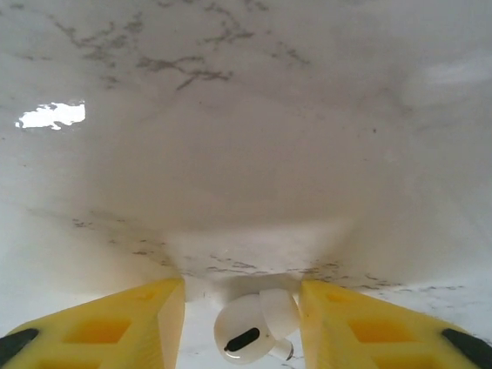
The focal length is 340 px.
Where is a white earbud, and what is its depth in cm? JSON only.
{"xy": [254, 323], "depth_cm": 8.6}
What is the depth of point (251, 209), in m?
0.073
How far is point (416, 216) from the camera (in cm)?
7.5
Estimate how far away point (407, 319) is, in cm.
6.7
